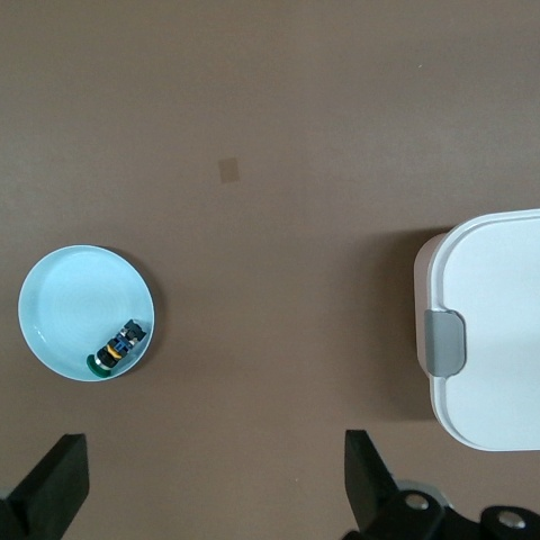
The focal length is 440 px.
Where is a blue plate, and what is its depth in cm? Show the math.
Location: (81, 291)
Opposite edges: (18, 313), (153, 313)
Size in the image = 153 - 18 = 135 px
Real size ≈ 18.3 cm
Depth = focal length · real size / size in the image = 440 · 18.3 / 135 = 59.6 cm
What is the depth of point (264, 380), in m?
0.59
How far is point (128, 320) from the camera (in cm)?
58.9
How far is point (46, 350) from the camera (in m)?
0.60
